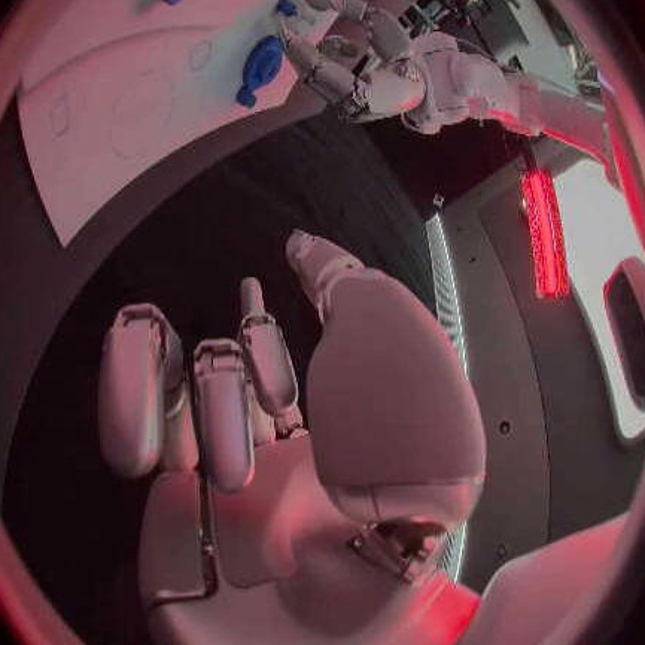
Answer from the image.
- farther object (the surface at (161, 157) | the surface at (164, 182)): surface at (164, 182)
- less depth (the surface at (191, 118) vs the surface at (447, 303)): surface at (191, 118)
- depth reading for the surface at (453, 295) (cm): 189
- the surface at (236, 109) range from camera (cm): 19
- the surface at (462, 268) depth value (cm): 190
